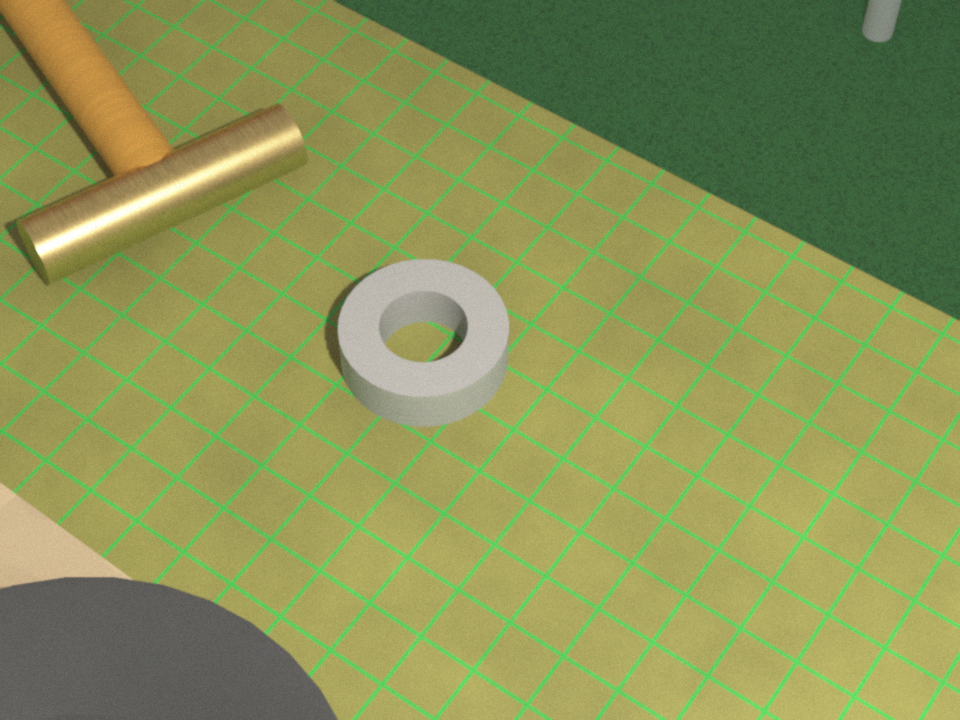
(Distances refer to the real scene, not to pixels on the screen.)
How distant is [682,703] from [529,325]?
0.520 feet

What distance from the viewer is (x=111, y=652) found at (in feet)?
1.85

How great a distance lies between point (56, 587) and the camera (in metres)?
0.57

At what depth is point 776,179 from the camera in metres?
1.51

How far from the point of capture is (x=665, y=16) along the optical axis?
5.323ft

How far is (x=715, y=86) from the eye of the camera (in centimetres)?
157.1

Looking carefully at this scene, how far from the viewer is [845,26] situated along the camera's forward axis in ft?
5.30

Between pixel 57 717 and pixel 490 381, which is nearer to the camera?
pixel 57 717

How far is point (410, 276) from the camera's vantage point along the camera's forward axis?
0.64 m

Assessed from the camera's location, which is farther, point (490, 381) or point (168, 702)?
point (490, 381)

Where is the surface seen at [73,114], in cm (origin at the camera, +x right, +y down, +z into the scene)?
(-16.1, -9.7, 69.6)

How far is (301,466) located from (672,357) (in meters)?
0.14

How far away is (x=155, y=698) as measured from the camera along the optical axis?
559 mm

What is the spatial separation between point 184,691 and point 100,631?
0.112 ft

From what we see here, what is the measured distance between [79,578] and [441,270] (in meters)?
0.17

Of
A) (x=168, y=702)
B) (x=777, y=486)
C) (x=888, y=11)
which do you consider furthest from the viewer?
(x=888, y=11)

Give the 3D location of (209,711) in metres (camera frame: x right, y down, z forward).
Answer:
(-0.085, 0.111, 0.554)

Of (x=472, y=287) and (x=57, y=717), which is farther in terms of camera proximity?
(x=472, y=287)

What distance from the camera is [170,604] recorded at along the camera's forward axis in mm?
564

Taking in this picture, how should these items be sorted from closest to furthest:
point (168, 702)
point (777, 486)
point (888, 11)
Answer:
1. point (168, 702)
2. point (777, 486)
3. point (888, 11)

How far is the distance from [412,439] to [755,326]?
5.36 inches

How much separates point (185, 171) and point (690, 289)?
0.643ft

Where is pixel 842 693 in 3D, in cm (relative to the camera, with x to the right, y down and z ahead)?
(11.7, 10.8, 56.9)
